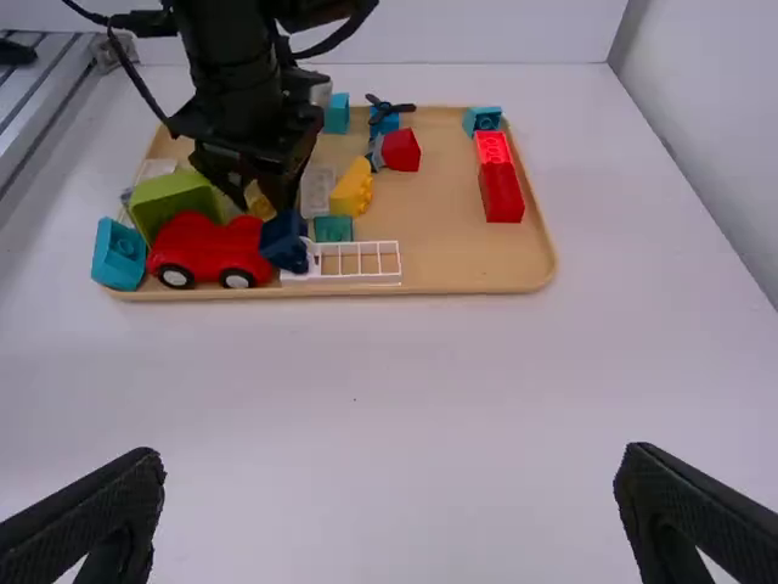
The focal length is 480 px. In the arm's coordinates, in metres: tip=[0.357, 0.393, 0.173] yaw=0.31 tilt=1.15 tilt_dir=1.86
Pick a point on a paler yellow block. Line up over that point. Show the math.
Paler yellow block: at (353, 195)
Spot straight below the gripper: below the picture
Gap right in the picture ≈ -0.029 m
Gap up in the picture ≈ 0.303 m
Picture right, in the arm's axes = (cos(yaw), sin(yaw)) = (cos(0.31), sin(0.31)) = (0.952, 0.305)
Picture up, in the arm's axes = (-sin(yaw), cos(yaw)) = (-0.305, 0.952)
Move = gap right * picture right + gap up * picture up = -0.029 * (0.952, 0.305) + 0.303 * (-0.305, 0.952) = (-0.120, 0.280) m
Target = tip + move = (0.357, 0.393) + (-0.120, 0.280) = (0.237, 0.673) m
Length of the move = sqrt((-0.120)^2 + 0.280^2) = 0.305 m
Lined up before moving (within 0.02 m)? 0.305 >= 0.02, so no
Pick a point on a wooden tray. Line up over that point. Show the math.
Wooden tray: at (428, 209)
Spot straight below the gripper: below the picture
Gap right in the picture ≈ 0.040 m
Gap up in the picture ≈ 0.319 m
Picture right, in the arm's axes = (cos(yaw), sin(yaw)) = (cos(0.31), sin(0.31)) = (0.952, 0.305)
Picture up, in the arm's axes = (-sin(yaw), cos(yaw)) = (-0.305, 0.952)
Move = gap right * picture right + gap up * picture up = 0.040 * (0.952, 0.305) + 0.319 * (-0.305, 0.952) = (-0.059, 0.316) m
Target = tip + move = (0.357, 0.393) + (-0.059, 0.316) = (0.298, 0.709) m
Length of the move = sqrt((-0.059)^2 + 0.316^2) = 0.321 m
Lined up before moving (within 0.02 m)? 0.321 >= 0.02, so no
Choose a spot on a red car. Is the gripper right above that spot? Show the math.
Red car: at (196, 250)
Spot straight below the gripper: below the picture
Gap right in the picture ≈ -0.145 m
Gap up in the picture ≈ 0.227 m
Picture right, in the arm's axes = (cos(yaw), sin(yaw)) = (cos(0.31), sin(0.31)) = (0.952, 0.305)
Picture up, in the arm's axes = (-sin(yaw), cos(yaw)) = (-0.305, 0.952)
Move = gap right * picture right + gap up * picture up = -0.145 * (0.952, 0.305) + 0.227 * (-0.305, 0.952) = (-0.207, 0.172) m
Target = tip + move = (0.357, 0.393) + (-0.207, 0.172) = (0.150, 0.565) m
Length of the move = sqrt((-0.207)^2 + 0.172^2) = 0.269 m
Lined up (within 0.02 m)? 0.269 >= 0.02, so no
